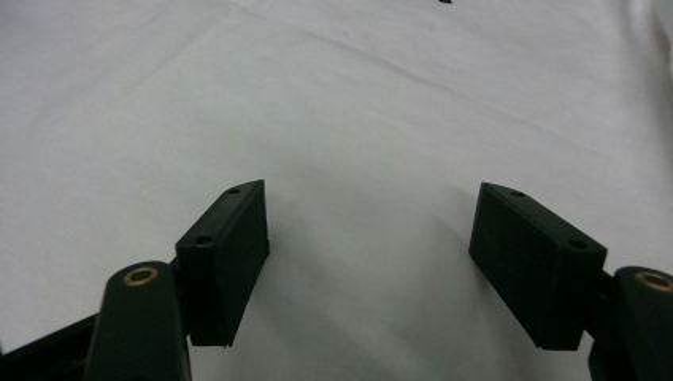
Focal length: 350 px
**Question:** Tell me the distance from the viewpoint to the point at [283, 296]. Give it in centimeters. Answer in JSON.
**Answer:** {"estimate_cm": 9.6}

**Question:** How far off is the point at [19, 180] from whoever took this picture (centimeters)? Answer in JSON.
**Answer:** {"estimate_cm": 11.4}

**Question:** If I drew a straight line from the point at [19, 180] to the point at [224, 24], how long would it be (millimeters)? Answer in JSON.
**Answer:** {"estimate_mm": 99}

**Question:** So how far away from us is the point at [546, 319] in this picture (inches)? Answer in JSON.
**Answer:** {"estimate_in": 2.5}

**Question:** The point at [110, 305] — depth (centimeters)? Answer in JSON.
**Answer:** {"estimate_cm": 5.4}

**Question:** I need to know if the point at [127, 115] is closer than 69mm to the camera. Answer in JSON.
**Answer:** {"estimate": false}

